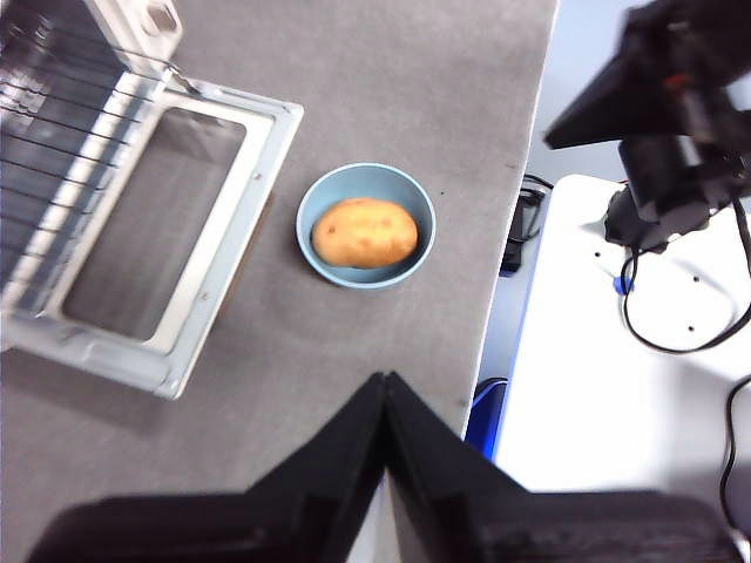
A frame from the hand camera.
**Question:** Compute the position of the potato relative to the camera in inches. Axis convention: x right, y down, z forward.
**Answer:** [-0.7, -1.7, 17.6]

